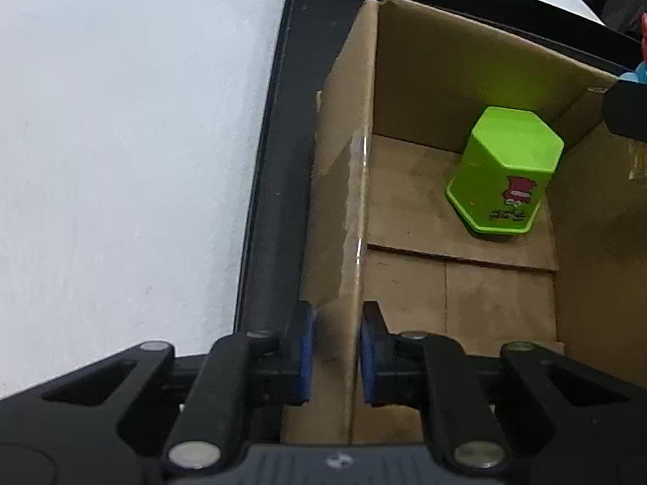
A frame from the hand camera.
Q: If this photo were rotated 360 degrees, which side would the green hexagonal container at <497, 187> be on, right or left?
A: right
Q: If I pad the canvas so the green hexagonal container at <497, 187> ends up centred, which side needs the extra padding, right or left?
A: right
